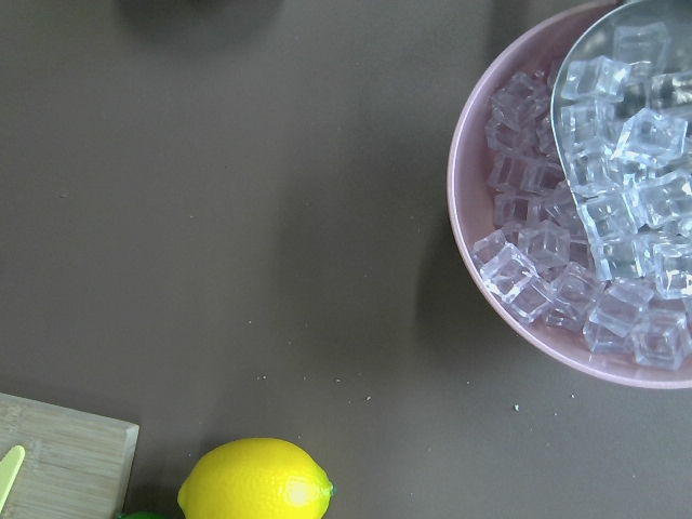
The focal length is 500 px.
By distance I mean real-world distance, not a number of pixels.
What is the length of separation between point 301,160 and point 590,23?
20.1 cm

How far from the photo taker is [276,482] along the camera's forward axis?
0.947 ft

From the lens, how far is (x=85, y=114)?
38.6cm

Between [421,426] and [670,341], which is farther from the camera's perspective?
[421,426]

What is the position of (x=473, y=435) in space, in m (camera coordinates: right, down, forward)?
(0.085, 0.120, 0.338)

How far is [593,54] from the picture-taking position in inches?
10.29

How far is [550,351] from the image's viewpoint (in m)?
0.244

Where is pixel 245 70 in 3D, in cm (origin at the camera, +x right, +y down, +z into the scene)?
(-7.7, -14.2, 38.0)

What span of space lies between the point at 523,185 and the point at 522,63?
7.4 centimetres

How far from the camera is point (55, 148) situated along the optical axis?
1.262ft

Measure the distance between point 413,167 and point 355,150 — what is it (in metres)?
0.044

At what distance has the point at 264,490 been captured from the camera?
0.938 ft

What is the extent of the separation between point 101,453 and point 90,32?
31.8 centimetres

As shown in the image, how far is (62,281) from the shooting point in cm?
37.3

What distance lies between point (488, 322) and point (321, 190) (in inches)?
5.92

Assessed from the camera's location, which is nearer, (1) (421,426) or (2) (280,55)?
(1) (421,426)

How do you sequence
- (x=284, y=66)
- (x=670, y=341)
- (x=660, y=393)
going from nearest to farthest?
(x=670, y=341), (x=660, y=393), (x=284, y=66)

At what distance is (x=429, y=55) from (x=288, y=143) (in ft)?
0.404

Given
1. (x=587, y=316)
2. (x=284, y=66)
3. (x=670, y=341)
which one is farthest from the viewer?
(x=284, y=66)

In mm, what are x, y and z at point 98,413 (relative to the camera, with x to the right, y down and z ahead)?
(-179, 112, 360)

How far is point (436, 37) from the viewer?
37.1 centimetres

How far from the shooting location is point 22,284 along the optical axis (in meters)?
0.375

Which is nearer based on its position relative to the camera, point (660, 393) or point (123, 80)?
point (660, 393)
